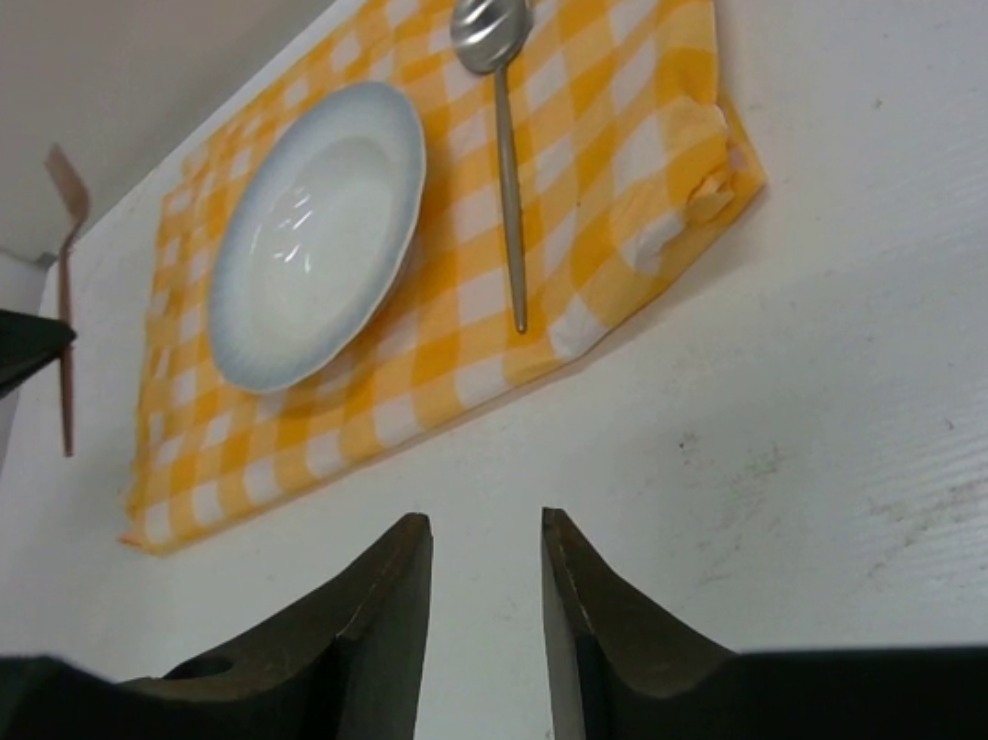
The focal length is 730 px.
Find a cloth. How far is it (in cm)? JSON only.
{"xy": [639, 166], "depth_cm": 26.3}
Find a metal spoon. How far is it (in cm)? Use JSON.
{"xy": [493, 15], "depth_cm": 37.2}
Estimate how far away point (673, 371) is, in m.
0.27
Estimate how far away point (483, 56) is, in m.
0.38
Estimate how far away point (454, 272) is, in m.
0.35
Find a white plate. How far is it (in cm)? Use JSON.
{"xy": [316, 239], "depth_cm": 42.4}
